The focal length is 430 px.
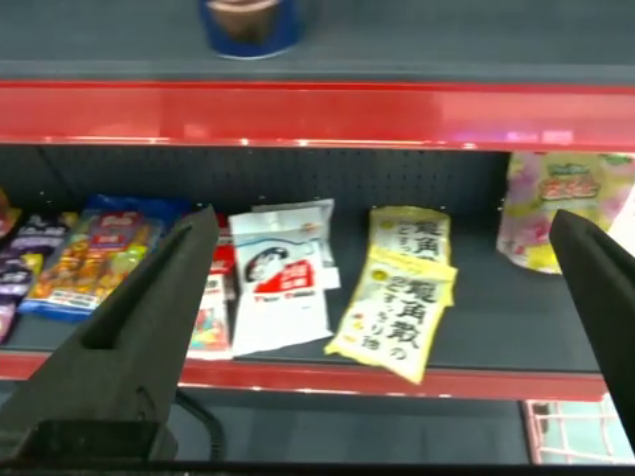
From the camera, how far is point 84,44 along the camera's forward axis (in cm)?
32.4

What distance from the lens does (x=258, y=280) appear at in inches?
25.15

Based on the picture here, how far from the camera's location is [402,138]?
0.914 ft

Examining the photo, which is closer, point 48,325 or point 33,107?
point 33,107

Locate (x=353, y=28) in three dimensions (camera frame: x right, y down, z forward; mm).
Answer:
(26, -149, 309)

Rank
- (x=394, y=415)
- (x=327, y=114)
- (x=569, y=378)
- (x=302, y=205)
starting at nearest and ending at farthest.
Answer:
(x=327, y=114) < (x=569, y=378) < (x=302, y=205) < (x=394, y=415)

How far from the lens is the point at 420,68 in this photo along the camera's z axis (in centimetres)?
26.3

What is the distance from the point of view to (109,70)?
0.965 ft

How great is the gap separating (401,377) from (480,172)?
343 mm

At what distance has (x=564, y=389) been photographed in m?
0.562

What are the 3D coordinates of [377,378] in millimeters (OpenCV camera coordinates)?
(81, 190, 580)

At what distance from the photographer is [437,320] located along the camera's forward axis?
0.593 metres

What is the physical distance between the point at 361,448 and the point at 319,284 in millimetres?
457

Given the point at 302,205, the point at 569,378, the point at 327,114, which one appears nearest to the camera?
the point at 327,114

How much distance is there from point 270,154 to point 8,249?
47.0cm

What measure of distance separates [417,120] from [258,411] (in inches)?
33.14

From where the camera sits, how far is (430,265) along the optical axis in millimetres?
655

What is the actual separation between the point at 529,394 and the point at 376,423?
0.424 m

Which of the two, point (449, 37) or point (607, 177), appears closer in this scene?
point (449, 37)

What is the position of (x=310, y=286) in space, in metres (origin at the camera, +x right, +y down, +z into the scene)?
(-0.010, 0.071, 0.629)

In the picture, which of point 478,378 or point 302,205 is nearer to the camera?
point 478,378

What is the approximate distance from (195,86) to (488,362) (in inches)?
19.61

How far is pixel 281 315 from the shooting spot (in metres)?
0.614
